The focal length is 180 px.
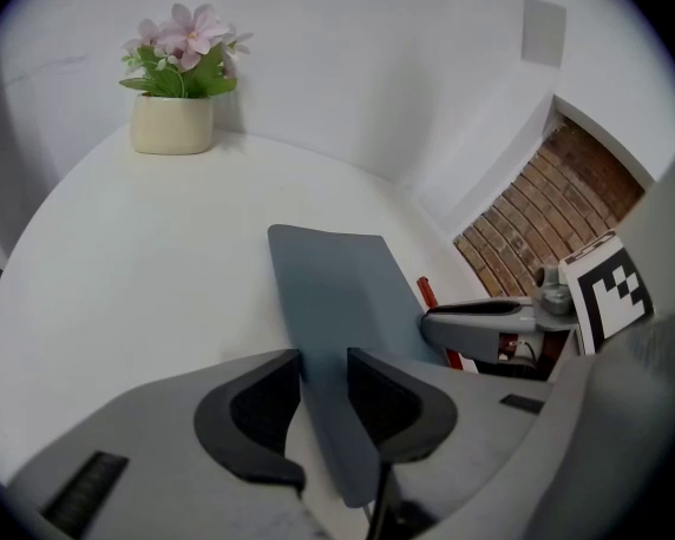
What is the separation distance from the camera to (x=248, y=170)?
8.45 inches

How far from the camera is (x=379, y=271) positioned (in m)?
0.193

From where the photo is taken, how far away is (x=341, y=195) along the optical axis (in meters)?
0.301

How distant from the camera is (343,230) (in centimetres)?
23.4

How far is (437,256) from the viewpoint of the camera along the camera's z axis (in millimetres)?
355

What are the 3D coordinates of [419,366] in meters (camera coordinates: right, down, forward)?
(0.040, 0.047, 0.078)

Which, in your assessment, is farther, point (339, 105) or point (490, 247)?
point (490, 247)

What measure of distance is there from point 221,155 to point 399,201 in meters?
0.428

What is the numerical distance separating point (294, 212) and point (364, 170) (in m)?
0.378

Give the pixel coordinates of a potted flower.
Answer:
(172, 120)

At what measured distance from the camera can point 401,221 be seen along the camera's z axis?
0.366 metres

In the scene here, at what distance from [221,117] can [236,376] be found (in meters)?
0.432

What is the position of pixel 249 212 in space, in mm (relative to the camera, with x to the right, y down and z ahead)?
(-94, -61, 170)

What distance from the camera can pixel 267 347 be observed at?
0.358ft

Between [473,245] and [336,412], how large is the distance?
33.32 inches

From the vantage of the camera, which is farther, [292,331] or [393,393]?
[292,331]

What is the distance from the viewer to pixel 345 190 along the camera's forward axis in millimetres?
321

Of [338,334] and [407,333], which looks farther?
[407,333]
